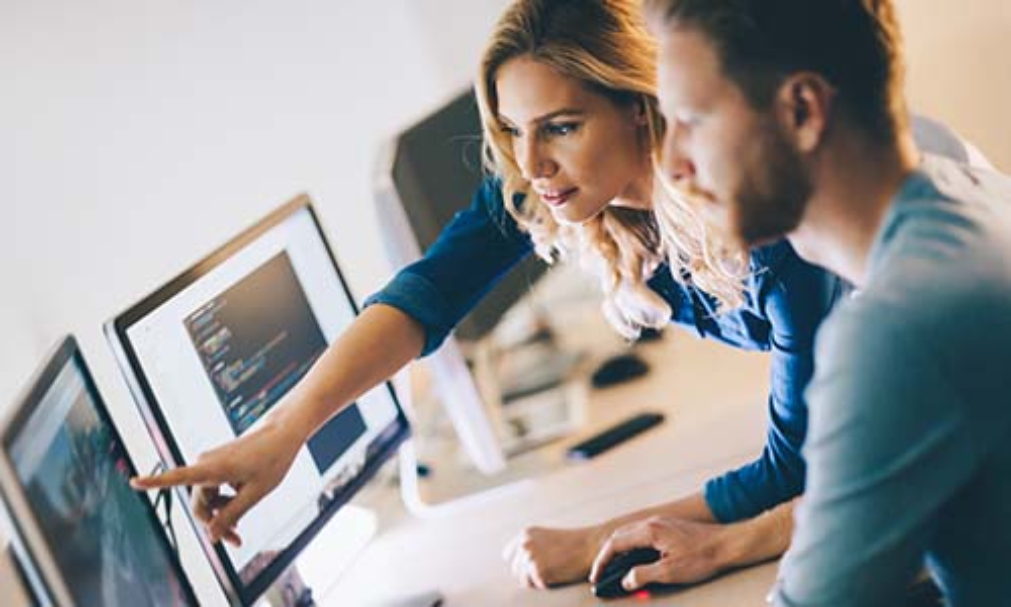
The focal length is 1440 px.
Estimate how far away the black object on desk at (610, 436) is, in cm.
228.1
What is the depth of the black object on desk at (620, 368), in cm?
257.2
